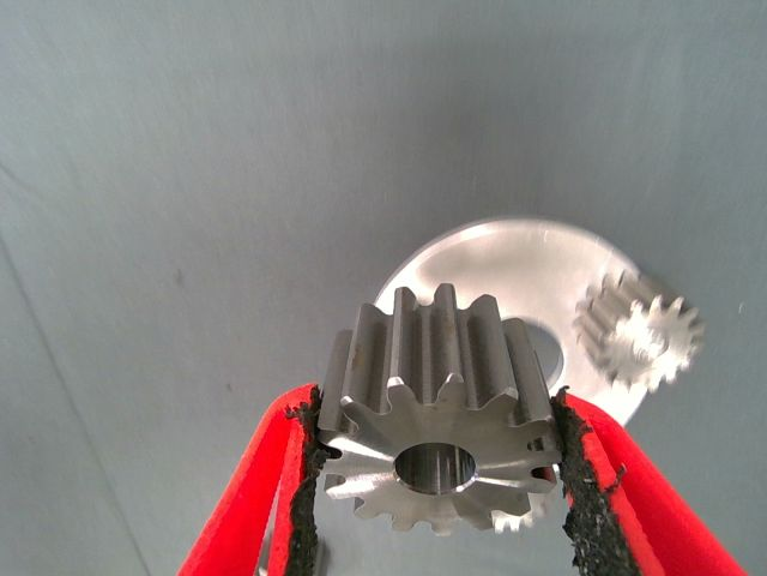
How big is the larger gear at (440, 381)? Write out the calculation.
True span ~ 5.1 cm
Endpoints: (440, 285), (440, 532)
Span in pixels = 532 - 285 = 247 px
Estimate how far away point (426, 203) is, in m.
0.194
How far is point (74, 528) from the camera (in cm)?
27.3
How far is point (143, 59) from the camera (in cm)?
17.2
